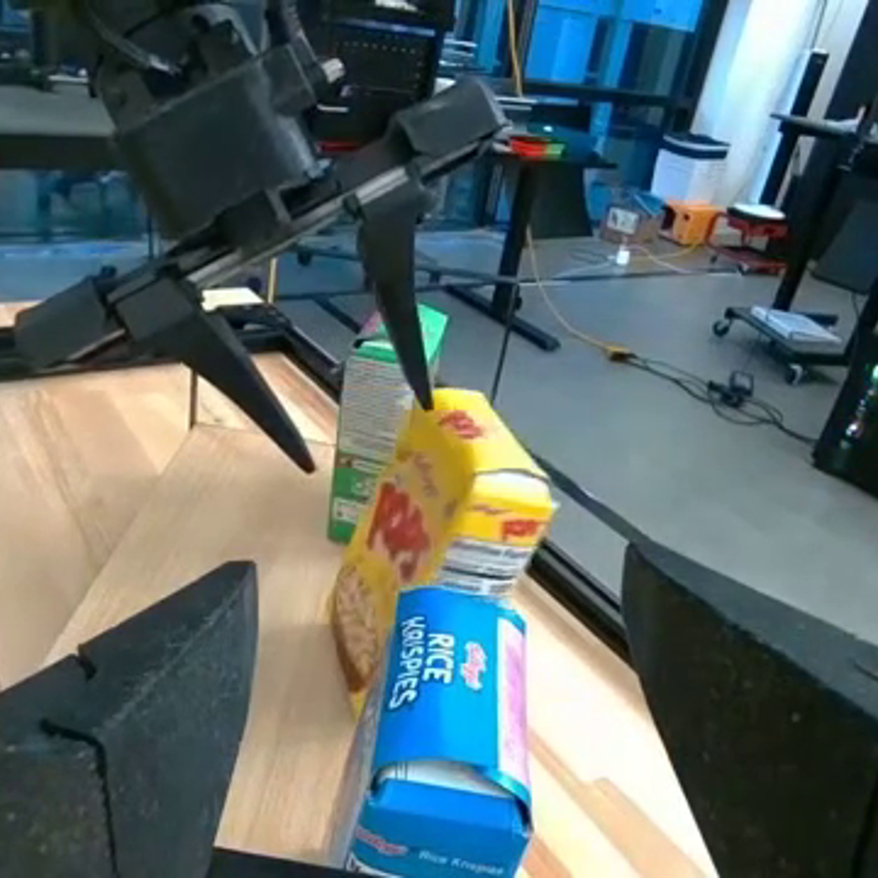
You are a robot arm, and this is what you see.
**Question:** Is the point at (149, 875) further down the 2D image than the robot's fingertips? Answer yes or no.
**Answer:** Yes.

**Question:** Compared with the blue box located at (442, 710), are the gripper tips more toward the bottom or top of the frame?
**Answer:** The gripper tips are closer to the top edge than the blue box located at (442, 710).

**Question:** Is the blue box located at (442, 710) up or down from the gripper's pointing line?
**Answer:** It's down.

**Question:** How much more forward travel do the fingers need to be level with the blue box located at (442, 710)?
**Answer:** The blue box located at (442, 710): 2.1 inches.

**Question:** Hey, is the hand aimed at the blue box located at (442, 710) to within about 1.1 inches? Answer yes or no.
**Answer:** No.

